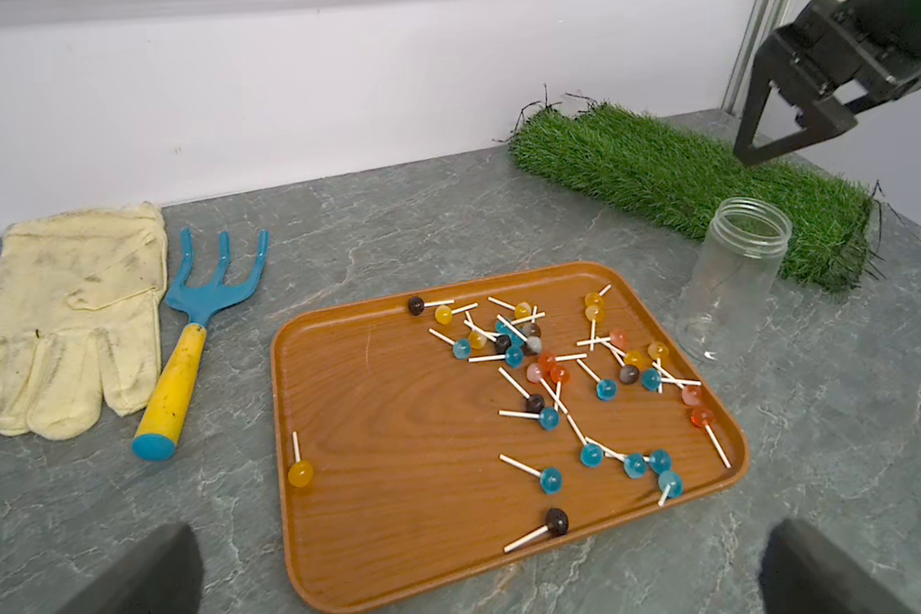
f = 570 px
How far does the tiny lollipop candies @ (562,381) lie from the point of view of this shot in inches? 16.9
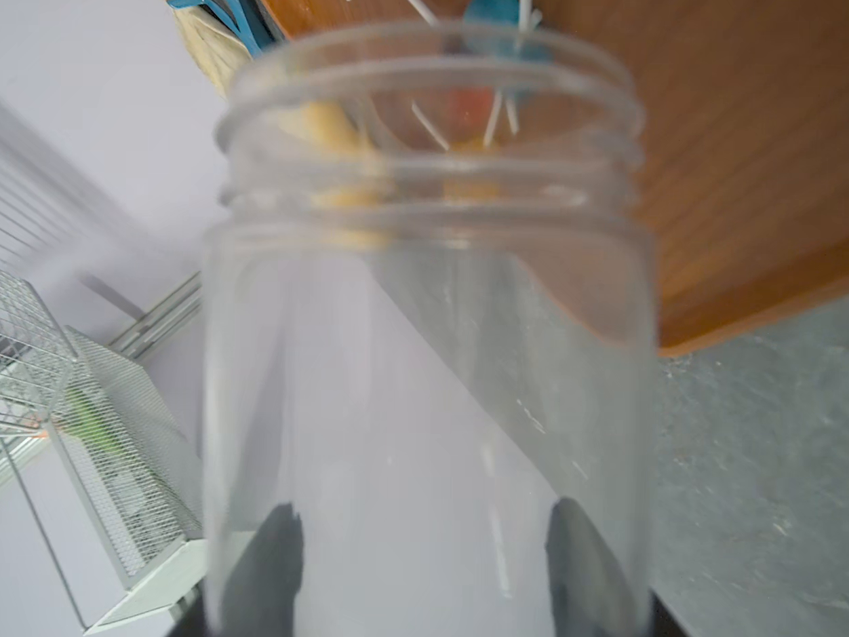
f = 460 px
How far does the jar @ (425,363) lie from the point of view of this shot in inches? 2.0
